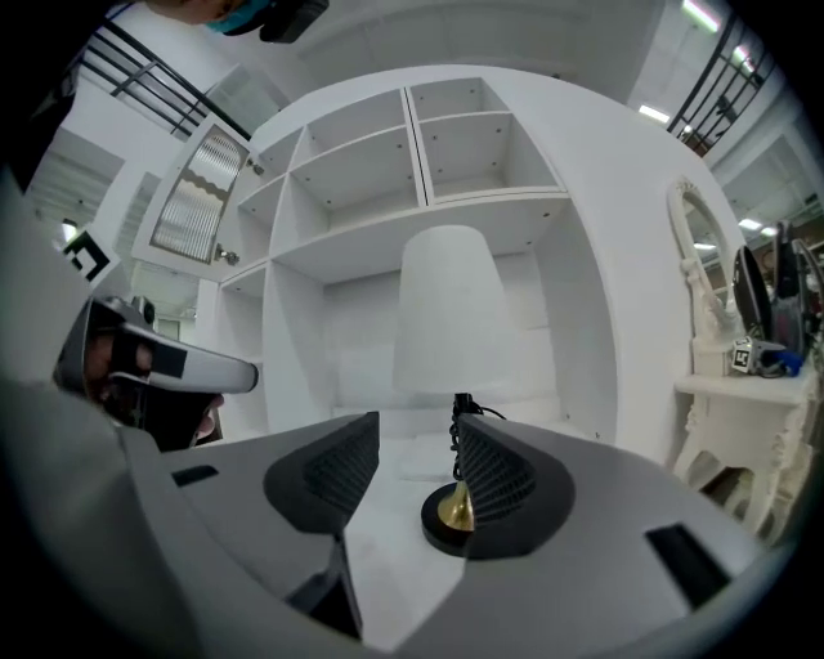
The white shade is at a depth of 18 centimeters.
Edge to edge, the white shade spans 12 centimeters.
